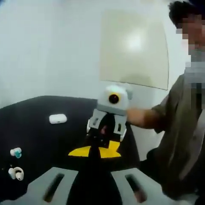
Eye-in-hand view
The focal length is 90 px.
What depth does the camera see the table at (41, 120) at? Reply in plain English. The depth is 25.6 cm.
Please report the distance between the lens and the white closed charging case at (58, 118). Reply in plain English. The white closed charging case at (58, 118) sits about 26.0 cm away.
Who is nearer to the camera, the spot at pixel (130, 113) or the spot at pixel (122, 56)? Reply in plain English. That's the spot at pixel (130, 113).
how far away is the spot at pixel (119, 130) from the camera in this shot
Reply in plain English. 18.7 cm or so.
How much greater is the camera distance to the spot at pixel (138, 57) than to the spot at pixel (132, 162)? Reply in plain English. Something like 47.0 cm.
